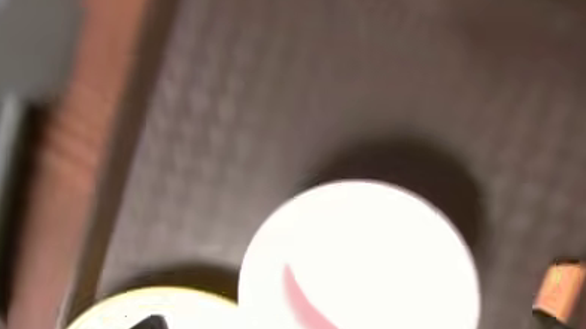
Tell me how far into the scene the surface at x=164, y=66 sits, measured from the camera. approx. 30.9 centimeters
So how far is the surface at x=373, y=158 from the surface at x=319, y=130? approx. 3.6 centimeters
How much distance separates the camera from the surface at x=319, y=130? approx. 29.0 centimeters
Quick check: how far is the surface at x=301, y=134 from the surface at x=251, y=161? approx. 3.5 centimeters
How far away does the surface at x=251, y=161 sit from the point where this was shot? approx. 30.0 centimeters
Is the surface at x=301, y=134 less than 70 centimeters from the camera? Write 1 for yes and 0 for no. 1
